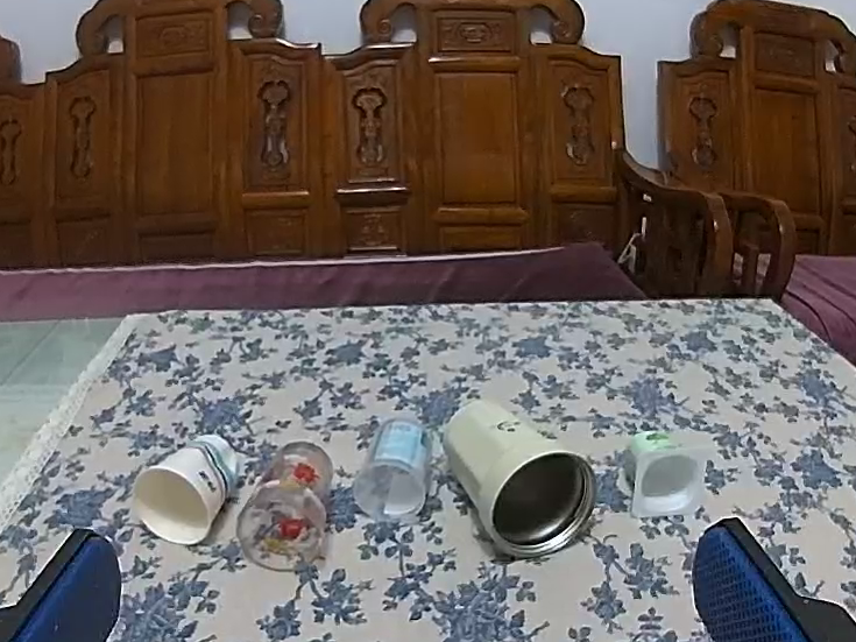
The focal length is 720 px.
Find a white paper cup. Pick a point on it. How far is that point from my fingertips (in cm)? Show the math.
Where the fingertips would meet: at (407, 515), depth ≈ 13.1 cm
White paper cup: at (179, 496), depth ≈ 53.6 cm
Forward = object depth - fingertip depth = 53.6 - 13.1 = 40.5 cm
Right of the fingertips ≈ -18.1 cm
Down from the fingertips ≈ 9.8 cm
Total distance = √(forward² + right² + down²) = √(40.5² + (-18.1)² + 9.8²) = 45.4 cm
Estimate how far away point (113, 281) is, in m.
1.491
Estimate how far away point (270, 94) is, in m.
1.593
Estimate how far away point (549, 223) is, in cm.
164.2
